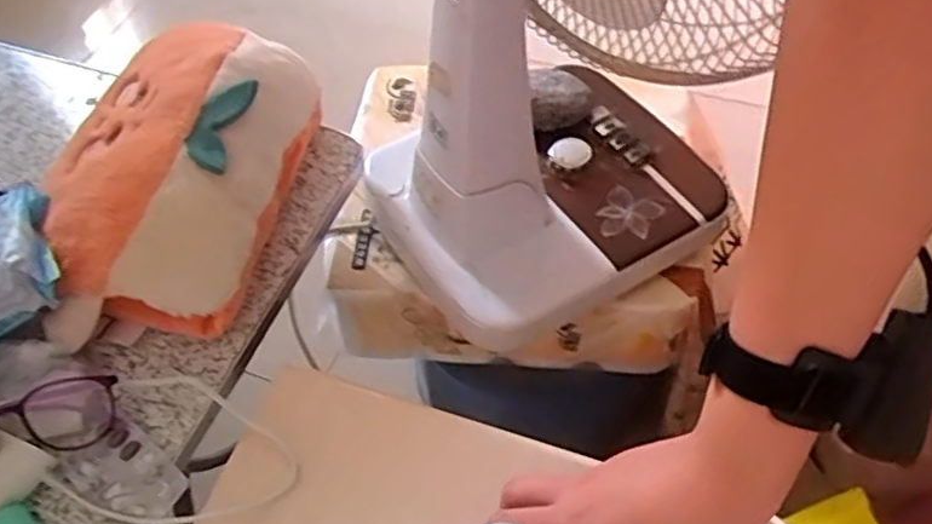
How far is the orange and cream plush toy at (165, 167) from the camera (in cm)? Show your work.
Edge pixels: (215, 21), (68, 350)
Actual size ≈ 28.8 cm
Size in pixels = √((215 - 68)² + (350 - 21)²) = 360 px
Focal length ≈ 760 px
Distance = focal length · actual size / size in pixels = 760 · 28.8 / 360 = 60.8 cm
